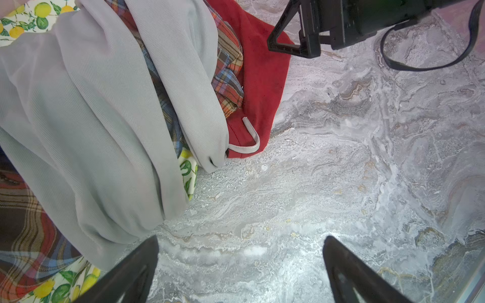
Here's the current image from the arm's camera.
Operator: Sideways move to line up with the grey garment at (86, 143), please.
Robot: 136 millimeters left.
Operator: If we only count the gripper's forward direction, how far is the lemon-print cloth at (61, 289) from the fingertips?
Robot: 55 millimeters.
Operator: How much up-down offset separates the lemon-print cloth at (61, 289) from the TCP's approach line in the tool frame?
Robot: 150 millimeters down.
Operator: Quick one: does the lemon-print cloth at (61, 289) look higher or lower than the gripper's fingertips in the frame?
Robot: Lower.
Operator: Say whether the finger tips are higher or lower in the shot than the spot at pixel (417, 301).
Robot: Higher.
